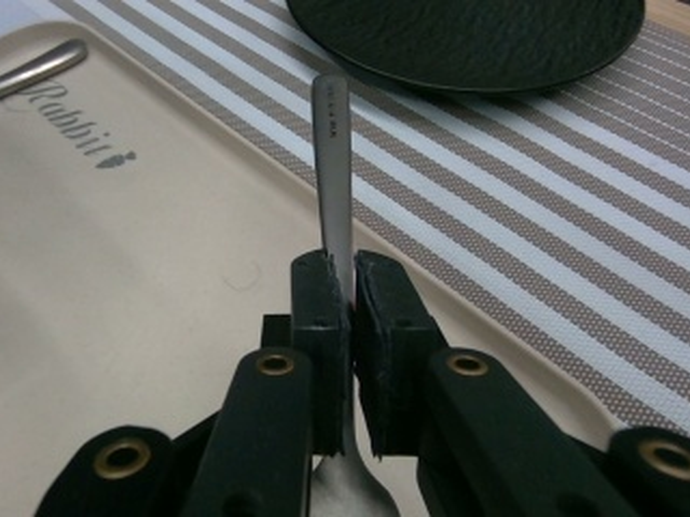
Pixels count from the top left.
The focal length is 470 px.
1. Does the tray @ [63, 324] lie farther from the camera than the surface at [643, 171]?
no
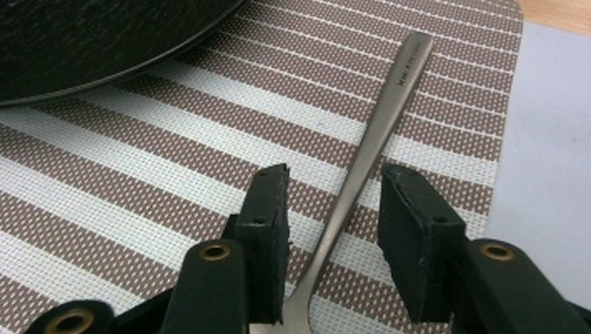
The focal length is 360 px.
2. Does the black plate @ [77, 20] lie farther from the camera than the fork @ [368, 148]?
yes
